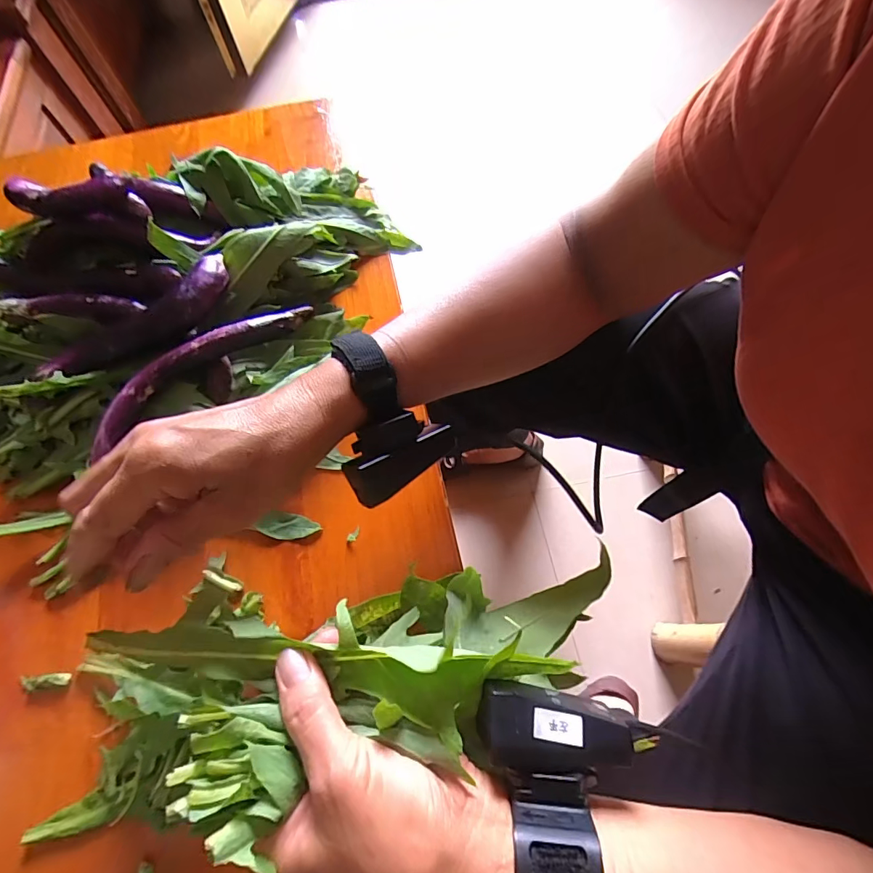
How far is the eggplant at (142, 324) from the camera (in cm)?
36.1
